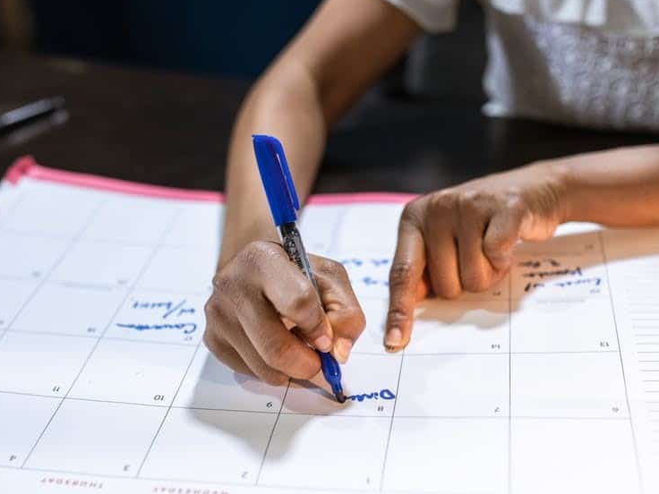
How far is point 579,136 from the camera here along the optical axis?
949 millimetres

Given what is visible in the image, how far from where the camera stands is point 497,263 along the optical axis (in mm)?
684

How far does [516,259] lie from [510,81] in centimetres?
39

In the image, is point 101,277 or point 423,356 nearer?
point 423,356

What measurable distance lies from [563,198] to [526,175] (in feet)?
0.11

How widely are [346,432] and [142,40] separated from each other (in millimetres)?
1920

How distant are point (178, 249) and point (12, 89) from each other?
0.46 metres

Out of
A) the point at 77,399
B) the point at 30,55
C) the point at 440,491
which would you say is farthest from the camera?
the point at 30,55

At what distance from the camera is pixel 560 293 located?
0.67 meters

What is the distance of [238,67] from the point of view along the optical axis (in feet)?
7.37

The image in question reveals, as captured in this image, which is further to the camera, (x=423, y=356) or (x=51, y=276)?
(x=51, y=276)

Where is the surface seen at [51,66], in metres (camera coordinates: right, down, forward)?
(-0.34, -0.22, 1.17)

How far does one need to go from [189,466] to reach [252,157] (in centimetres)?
35

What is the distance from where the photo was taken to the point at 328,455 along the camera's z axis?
0.54 meters

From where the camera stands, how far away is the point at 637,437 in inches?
20.9

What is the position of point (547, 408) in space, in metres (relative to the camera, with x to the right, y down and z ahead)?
(0.13, 0.10, 0.56)

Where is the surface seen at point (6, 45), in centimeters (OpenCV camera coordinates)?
(-72, -45, 213)

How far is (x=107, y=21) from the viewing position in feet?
7.63

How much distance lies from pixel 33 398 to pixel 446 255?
0.98 feet

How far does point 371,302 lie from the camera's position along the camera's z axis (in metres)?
0.68

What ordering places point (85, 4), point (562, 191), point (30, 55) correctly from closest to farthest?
point (562, 191), point (30, 55), point (85, 4)

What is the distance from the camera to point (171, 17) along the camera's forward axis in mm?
2248

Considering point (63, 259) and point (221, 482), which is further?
point (63, 259)
